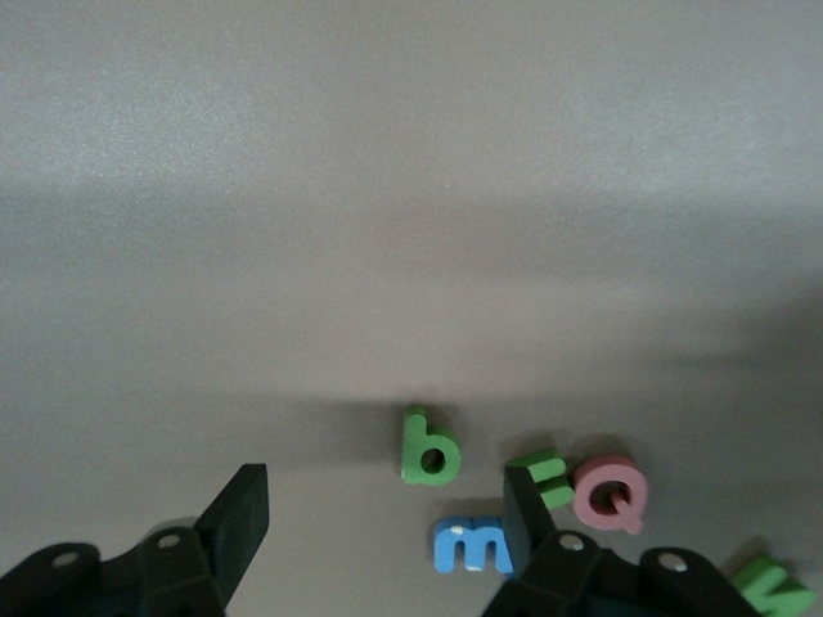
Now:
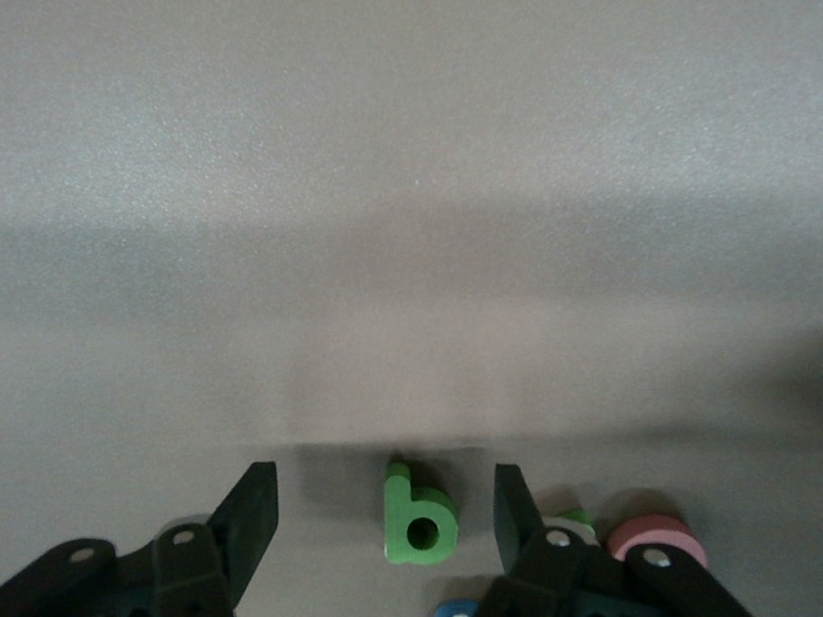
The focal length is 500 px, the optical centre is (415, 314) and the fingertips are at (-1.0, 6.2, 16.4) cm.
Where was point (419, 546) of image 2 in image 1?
[430, 471]
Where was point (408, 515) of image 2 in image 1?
[423, 445]
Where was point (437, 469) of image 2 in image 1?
[446, 412]
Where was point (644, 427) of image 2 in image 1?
[609, 386]
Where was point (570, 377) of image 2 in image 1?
[554, 344]
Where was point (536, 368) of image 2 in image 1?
[529, 336]
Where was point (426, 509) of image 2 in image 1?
[437, 442]
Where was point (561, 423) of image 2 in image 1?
[545, 381]
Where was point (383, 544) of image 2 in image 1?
[401, 468]
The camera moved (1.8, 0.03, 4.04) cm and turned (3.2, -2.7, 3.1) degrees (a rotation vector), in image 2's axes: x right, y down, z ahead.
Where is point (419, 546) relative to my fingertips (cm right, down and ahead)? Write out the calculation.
Same point in image 1: (430, 471)
Lens distortion: small
Corrected for the turn = (430, 471) rotated by (-3.2, 2.7, -3.1) degrees = (464, 501)
Shift in x = 464 - 419 = 45 px
Pixels from centre = 464 - 415 = 49 px
Depth = (focal length * move right - pixels from centre * move ahead) / shift = (500 * 1.8 - 49 * 4.04) / 45 = (900 - 197.96) / 45 = 702.04 / 45 = 15.6 cm
Right of the camera = (x - centre x) * depth / focal length = (419 - 415) * 15.6 / 500 = 0.1 cm
Down from the camera = (y - centre y) * depth / focal length = (546 - 314) * 15.6 / 500 = 7.2 cm
From the fingertips = (right, down, depth) - fingertips = (0.1, 7.2, 15.6) - (-1.0, 6.2, 16.4) = (1.1, 1.0, -0.8) cm
Between the fingers? maybe
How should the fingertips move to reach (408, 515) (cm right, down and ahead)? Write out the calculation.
Same point in image 1: (423, 445)
Lens distortion: small
Corrected for the turn = (423, 445) rotated by (-3.2, 2.7, -3.1) degrees = (455, 474)
Shift in x = 455 - 408 = 47 px
Pixels from centre = 455 - 415 = 40 px
Depth = (focal length * move right - pixels from centre * move ahead) / shift = (500 * 1.8 - 40 * 4.04) / 47 = (900 - 161.6) / 47 = 738.4 / 47 = 15.7 cm
Right of the camera = (x - centre x) * depth / focal length = (408 - 415) * 15.7 / 500 = -0.2 cm
Down from the camera = (y - centre y) * depth / focal length = (515 - 314) * 15.7 / 500 = 6.3 cm
From the fingertips = (right, down, depth) - fingertips = (-0.2, 6.3, 15.7) - (-1.0, 6.2, 16.4) = (0.8, 0.1, -0.7) cm
Between the fingers? yes
